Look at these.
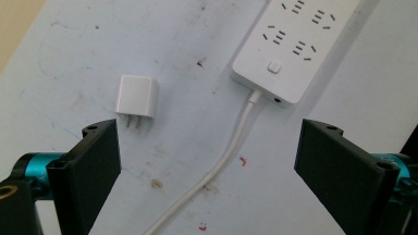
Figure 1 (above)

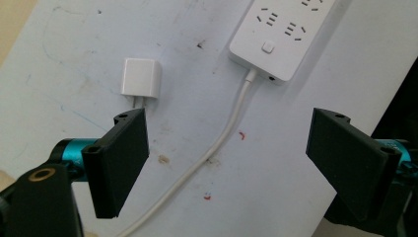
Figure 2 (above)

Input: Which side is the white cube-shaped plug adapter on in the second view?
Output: left
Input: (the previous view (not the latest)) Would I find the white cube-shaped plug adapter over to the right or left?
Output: left
